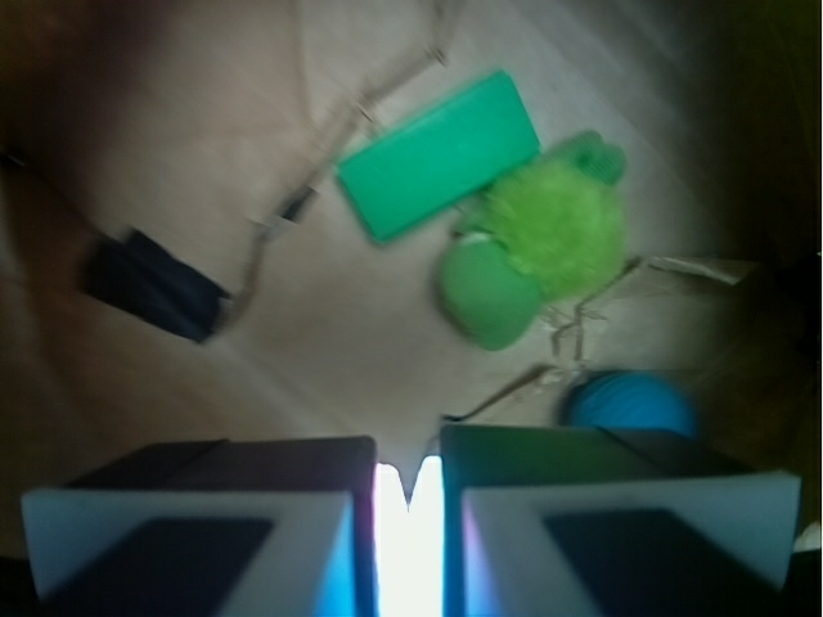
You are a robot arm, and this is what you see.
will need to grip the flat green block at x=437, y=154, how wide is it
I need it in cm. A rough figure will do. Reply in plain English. The estimated width of the flat green block at x=437, y=154 is 3 centimeters.
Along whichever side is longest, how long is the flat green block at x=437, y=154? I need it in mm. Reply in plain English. Along its longest axis, the flat green block at x=437, y=154 measures 62 millimeters.
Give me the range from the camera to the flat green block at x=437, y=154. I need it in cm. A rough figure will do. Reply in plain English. The range from the camera to the flat green block at x=437, y=154 is 13 centimeters.
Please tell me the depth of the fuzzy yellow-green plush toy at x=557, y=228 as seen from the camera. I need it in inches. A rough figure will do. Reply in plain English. The fuzzy yellow-green plush toy at x=557, y=228 has a depth from the camera of 5 inches.
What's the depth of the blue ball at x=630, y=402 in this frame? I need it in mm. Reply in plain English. From the viewpoint of this photo, the blue ball at x=630, y=402 is 144 millimeters away.
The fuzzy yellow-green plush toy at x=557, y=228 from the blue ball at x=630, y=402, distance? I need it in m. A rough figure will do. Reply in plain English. A string stretched from the fuzzy yellow-green plush toy at x=557, y=228 to the blue ball at x=630, y=402 would measure 0.07 meters.
